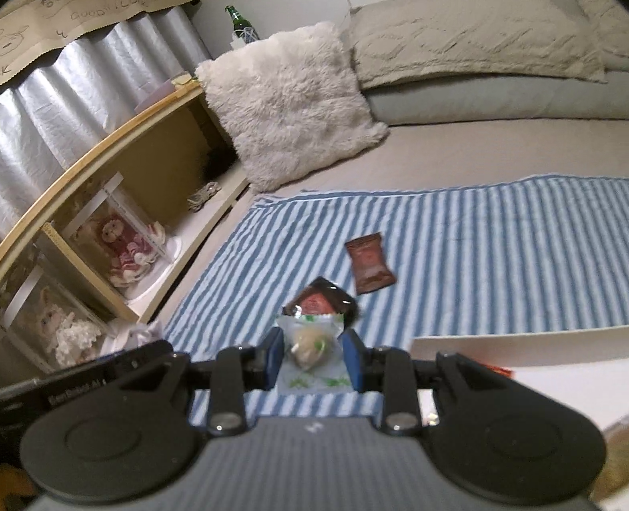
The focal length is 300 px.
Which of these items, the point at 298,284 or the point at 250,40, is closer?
the point at 298,284

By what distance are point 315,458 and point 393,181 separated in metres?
0.550

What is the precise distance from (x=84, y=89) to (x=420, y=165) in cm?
92.5

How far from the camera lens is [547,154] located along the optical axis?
1.419 ft

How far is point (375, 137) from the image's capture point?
0.676 m

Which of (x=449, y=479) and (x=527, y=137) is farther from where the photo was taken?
(x=527, y=137)

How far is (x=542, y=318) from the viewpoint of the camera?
242mm

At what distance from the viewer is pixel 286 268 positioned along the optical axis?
0.451 metres

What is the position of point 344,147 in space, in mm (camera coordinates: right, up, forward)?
(67, 247, 653)

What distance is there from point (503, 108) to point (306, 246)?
59.1cm

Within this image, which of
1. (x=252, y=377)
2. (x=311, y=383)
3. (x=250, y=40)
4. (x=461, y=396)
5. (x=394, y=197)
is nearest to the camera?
(x=461, y=396)

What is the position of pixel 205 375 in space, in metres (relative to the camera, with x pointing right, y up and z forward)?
(-0.035, -0.038, 0.088)

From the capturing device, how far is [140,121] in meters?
0.475

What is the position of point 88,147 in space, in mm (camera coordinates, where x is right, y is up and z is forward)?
(-629, 313, 627)

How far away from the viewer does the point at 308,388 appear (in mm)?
129

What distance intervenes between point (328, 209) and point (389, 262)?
17.0 centimetres

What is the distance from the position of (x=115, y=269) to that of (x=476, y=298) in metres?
0.635

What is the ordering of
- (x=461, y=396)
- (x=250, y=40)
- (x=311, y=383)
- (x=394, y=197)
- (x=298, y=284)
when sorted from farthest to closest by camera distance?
(x=250, y=40) > (x=394, y=197) > (x=298, y=284) > (x=311, y=383) > (x=461, y=396)

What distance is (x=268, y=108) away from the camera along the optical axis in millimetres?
589

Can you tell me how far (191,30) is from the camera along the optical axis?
35.52 inches

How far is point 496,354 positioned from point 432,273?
142 millimetres

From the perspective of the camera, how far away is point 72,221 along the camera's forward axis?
0.404m

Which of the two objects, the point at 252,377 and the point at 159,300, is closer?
the point at 252,377
